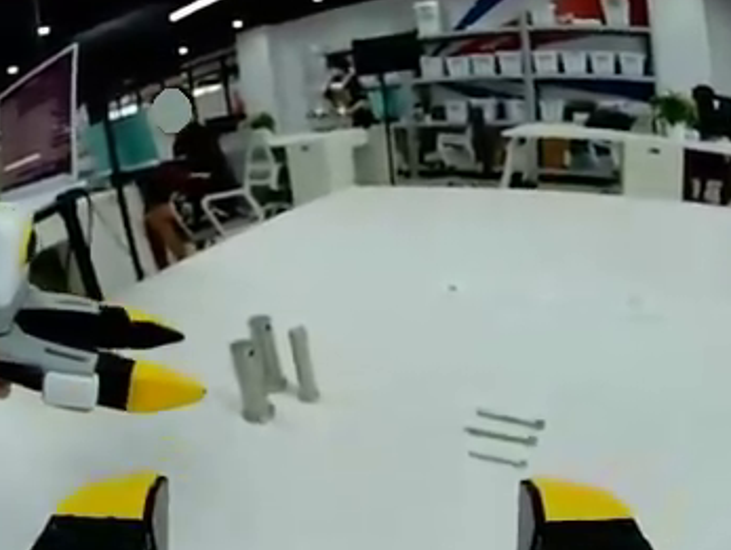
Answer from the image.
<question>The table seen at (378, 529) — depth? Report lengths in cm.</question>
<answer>22.3 centimetres or so.</answer>
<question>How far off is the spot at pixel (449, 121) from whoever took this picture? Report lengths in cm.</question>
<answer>496.0 centimetres or so.</answer>
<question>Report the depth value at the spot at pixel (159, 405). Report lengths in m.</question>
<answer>It's roughly 0.225 metres from the lens.</answer>
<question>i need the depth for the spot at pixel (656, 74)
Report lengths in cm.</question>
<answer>Estimated at 381.1 centimetres.</answer>
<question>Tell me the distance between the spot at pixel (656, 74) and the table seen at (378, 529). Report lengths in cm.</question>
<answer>About 538.6 centimetres.</answer>
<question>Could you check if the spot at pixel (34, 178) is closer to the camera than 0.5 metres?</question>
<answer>no</answer>
